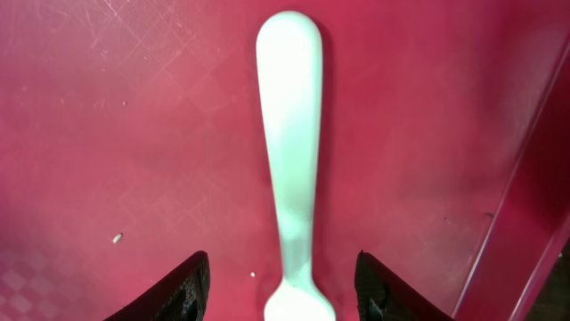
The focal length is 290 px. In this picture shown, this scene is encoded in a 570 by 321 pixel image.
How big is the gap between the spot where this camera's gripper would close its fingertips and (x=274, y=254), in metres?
0.040

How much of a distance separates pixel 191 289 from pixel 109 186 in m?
0.082

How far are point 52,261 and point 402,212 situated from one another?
0.588 feet

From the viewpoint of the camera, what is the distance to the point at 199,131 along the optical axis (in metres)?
0.118

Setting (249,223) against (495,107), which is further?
(249,223)

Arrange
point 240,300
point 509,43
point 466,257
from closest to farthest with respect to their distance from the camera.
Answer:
1. point 509,43
2. point 466,257
3. point 240,300

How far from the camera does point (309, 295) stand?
5.20 inches

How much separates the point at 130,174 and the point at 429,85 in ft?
0.418

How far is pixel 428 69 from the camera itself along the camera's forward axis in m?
0.099

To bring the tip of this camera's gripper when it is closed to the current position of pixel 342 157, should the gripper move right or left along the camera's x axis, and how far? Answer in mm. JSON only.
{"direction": "right", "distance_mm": 24}

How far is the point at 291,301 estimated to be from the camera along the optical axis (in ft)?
0.437

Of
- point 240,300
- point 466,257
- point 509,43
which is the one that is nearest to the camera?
point 509,43

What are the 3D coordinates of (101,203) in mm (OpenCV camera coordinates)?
(-86, 21, 137)

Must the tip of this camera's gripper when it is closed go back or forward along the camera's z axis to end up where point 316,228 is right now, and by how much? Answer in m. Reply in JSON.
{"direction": "forward", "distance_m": 0.031}

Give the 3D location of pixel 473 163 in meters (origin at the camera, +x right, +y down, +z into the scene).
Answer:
(0.072, 0.002, 0.108)

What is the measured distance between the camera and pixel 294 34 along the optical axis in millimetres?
92

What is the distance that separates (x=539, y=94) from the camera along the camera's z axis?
97mm

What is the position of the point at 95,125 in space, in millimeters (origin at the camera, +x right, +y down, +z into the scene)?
(-80, -15, 123)

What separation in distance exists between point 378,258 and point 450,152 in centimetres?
5.4

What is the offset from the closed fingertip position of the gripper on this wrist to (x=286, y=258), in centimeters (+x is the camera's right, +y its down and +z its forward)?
(0.2, 0.8, 3.1)

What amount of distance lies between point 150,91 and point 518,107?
13.6 cm

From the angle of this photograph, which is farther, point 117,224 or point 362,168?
point 117,224

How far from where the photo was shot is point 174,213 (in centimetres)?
13.3

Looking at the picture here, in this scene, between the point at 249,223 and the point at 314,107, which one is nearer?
the point at 314,107

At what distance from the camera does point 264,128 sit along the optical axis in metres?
0.107

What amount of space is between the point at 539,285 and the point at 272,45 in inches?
5.29

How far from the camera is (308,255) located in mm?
126
